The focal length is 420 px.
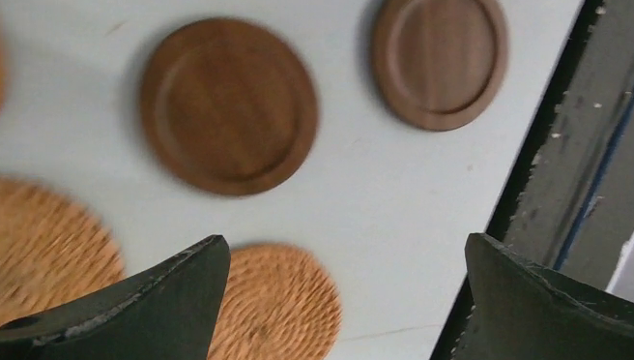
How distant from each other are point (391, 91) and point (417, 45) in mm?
29

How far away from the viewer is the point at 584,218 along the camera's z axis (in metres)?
0.290

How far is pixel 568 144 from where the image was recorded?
0.276m

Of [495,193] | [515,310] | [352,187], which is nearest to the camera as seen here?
[515,310]

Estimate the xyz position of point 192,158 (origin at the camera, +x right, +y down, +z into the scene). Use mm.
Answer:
(-62, -11, 217)

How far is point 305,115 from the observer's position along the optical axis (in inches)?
8.79

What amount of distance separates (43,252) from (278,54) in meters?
0.150

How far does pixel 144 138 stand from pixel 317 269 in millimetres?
118

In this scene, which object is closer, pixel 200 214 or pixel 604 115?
pixel 200 214

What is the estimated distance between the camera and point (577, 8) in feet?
0.841

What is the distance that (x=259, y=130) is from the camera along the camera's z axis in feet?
0.723

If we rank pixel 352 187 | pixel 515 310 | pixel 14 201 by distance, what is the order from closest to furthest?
pixel 515 310 < pixel 14 201 < pixel 352 187

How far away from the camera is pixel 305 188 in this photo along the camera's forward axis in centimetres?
24.0

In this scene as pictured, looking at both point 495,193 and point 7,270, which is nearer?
point 7,270

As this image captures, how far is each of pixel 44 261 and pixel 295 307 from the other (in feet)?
0.428

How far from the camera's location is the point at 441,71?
237mm

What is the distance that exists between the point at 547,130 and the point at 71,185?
285mm

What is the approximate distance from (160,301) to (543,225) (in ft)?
0.898

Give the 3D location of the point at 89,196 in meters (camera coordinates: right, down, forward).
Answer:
(-0.112, 0.009, 0.214)

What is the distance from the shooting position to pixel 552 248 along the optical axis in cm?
29.2

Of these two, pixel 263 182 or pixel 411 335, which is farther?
pixel 411 335

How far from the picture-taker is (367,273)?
0.863 ft

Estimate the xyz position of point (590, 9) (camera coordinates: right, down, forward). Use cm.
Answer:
(17.8, -11.1, 25.8)
